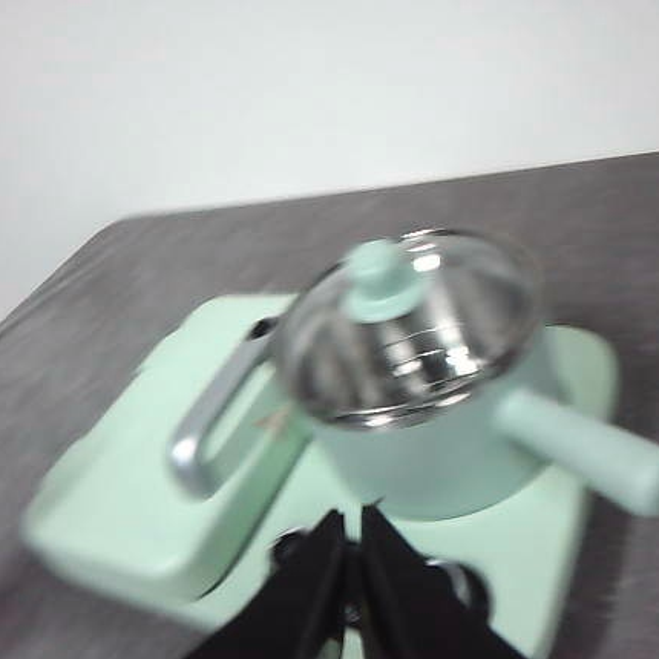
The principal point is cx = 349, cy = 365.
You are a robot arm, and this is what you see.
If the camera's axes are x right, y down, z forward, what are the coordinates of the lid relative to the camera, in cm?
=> (4.1, -2.8, 38.5)
